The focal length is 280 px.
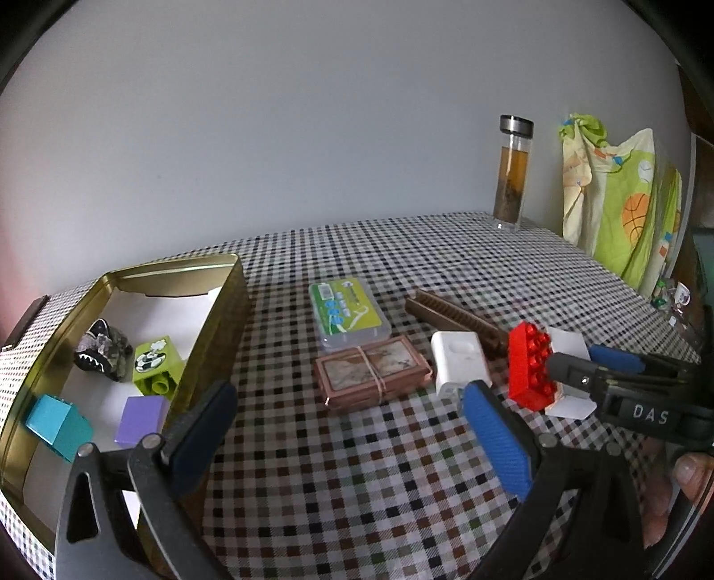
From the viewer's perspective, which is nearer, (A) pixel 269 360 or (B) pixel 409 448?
(B) pixel 409 448

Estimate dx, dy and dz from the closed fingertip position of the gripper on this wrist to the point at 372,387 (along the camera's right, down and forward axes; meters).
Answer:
(0.014, 0.014, 0.024)

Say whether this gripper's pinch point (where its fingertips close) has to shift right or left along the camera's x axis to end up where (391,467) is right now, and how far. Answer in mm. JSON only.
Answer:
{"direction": "right", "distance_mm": 23}

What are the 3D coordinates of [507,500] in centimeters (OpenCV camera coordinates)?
(8.6, 10.6, 10.0)

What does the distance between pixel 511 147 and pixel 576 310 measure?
0.281 m

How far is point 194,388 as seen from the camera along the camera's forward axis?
0.408 ft

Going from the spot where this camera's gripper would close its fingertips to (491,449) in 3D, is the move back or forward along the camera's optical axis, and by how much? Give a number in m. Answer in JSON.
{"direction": "back", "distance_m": 0.057}

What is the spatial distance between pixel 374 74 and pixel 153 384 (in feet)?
1.458

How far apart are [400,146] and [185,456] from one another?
0.440 metres

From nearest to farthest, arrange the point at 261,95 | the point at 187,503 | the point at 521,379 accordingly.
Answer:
1. the point at 187,503
2. the point at 521,379
3. the point at 261,95

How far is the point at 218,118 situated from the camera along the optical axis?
0.288 m

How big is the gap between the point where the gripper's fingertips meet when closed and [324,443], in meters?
0.047

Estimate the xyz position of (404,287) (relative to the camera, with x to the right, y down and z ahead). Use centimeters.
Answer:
(5.4, -1.7, 26.5)

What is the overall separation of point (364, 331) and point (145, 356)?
155 mm

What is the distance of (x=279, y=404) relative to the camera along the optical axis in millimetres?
162

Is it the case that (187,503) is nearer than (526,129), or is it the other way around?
(187,503)

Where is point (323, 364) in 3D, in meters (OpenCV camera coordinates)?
(-0.016, 0.038, 0.170)

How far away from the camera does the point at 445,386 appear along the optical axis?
6.07 inches

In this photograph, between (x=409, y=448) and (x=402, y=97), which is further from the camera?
(x=402, y=97)

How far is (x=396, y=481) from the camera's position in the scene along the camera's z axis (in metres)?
0.120

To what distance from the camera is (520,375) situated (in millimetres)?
136

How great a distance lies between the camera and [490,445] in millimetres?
76

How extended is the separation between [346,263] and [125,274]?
260 mm

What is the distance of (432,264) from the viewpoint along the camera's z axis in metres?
0.306

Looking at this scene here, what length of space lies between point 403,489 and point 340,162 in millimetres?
402

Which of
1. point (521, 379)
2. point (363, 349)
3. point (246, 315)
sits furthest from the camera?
point (246, 315)

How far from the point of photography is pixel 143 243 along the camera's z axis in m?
0.350
